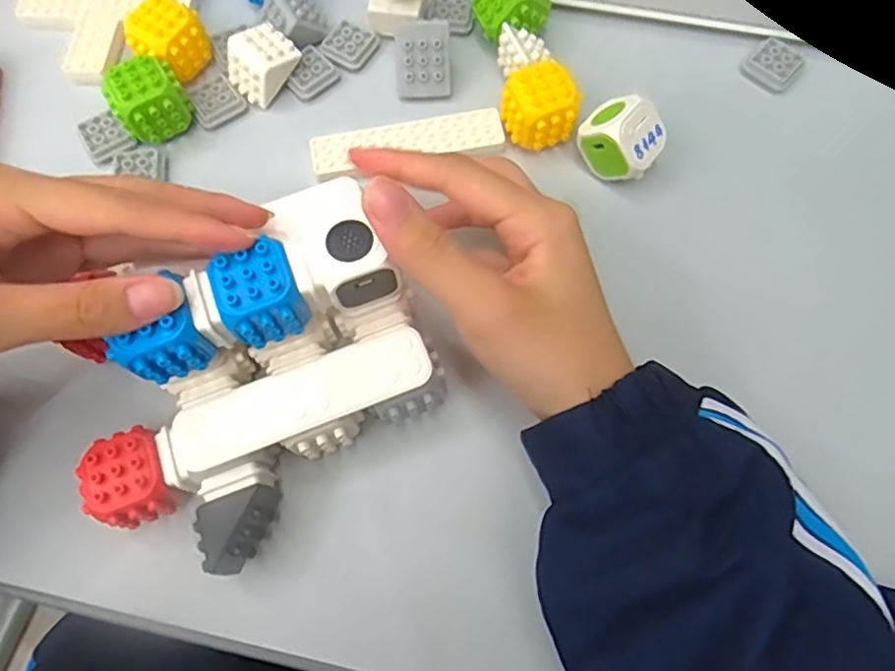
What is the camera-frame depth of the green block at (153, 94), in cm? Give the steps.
Edges: (121, 61), (176, 137)
Physical size parallel to the image plane ≈ 5.0 cm
Apparent size = sqrt((176 - 121)^2 + (137 - 61)^2) = 94 px
Focal length ≈ 620 px
Depth = focal length * physical size / apparent size = 620 * 5.0 / 94 = 33.0 cm
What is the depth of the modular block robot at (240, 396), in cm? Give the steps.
Edges: (84, 512), (386, 250)
Physical size parallel to the image plane ≈ 16.1 cm
Apparent size = sqrt((386 - 84)^2 + (512 - 250)^2) = 400 px
Depth = focal length * physical size / apparent size = 620 * 16.1 / 400 = 25.0 cm
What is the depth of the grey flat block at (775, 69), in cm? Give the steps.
Edges: (749, 53), (793, 82)
Physical size parallel to the image plane ≈ 2.9 cm
Apparent size = sqrt((793 - 749)^2 + (82 - 53)^2) = 53 px
Depth = focal length * physical size / apparent size = 620 * 2.9 / 53 = 33.9 cm
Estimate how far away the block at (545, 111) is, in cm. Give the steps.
Edges: (540, 60), (540, 151)
Physical size parallel to the image plane ≈ 4.8 cm
Apparent size = 151 - 60 = 91 px
Depth = focal length * physical size / apparent size = 620 * 4.8 / 91 = 32.7 cm
